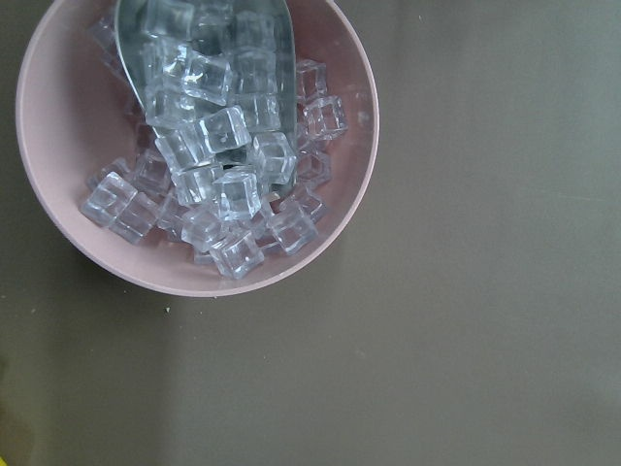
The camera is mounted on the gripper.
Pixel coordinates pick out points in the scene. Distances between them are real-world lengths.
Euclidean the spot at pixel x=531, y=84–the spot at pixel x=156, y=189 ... 0.314 m
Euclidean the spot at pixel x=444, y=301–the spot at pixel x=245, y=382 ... 0.177 m
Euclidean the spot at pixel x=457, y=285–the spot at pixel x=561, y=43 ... 0.224 m
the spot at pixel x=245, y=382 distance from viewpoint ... 0.358 m
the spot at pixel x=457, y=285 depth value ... 0.376 m
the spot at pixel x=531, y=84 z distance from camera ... 0.376 m
